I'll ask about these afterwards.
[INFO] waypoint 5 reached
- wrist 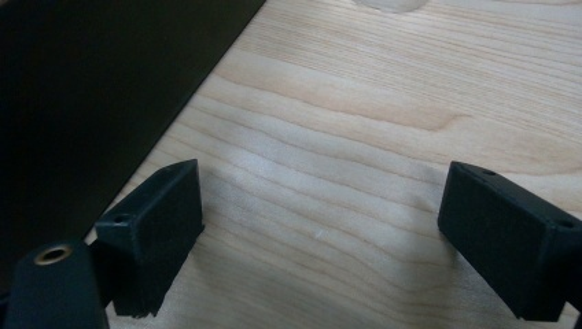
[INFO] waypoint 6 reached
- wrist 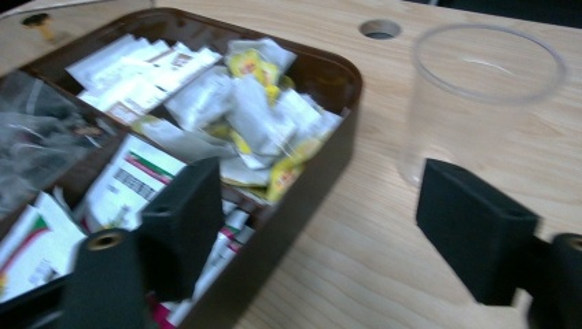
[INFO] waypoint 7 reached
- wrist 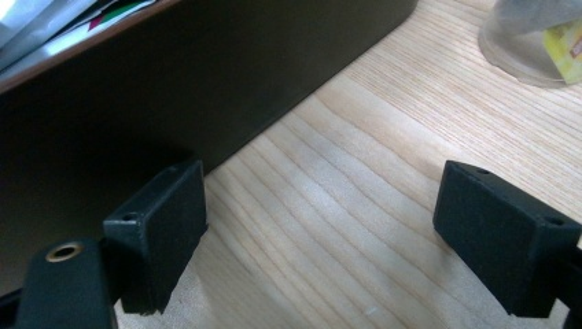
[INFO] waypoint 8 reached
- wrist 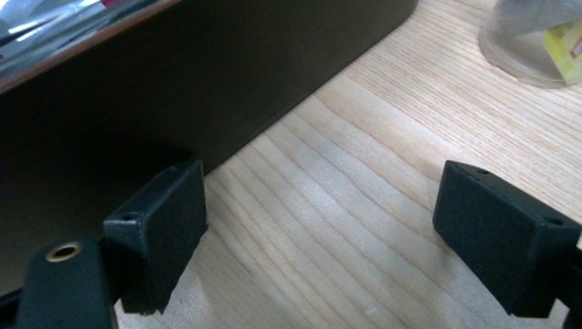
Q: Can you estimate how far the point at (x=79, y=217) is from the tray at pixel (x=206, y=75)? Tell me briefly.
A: Estimated: 4.7 cm.
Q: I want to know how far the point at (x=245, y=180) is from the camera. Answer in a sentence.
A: It's about 11.1 cm away.
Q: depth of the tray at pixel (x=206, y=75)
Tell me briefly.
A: Approximately 7.7 cm.
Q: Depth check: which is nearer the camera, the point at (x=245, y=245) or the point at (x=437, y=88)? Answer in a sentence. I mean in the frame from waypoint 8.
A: The point at (x=245, y=245) is closest.
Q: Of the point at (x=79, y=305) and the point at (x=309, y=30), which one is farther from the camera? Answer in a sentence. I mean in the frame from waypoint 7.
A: That's the point at (x=309, y=30).
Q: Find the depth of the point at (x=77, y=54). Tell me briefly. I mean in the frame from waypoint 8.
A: About 5.1 cm from the camera.
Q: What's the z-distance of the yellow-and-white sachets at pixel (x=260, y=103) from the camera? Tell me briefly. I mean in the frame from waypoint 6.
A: 19.5 cm, roughly.
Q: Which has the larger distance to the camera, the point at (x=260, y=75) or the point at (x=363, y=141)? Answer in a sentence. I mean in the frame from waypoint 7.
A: That would be the point at (x=363, y=141).
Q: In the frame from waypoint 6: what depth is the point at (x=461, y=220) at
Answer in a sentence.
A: It's about 7.7 cm away.
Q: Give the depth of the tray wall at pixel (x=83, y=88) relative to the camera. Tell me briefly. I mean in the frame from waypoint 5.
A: 7.7 cm, roughly.
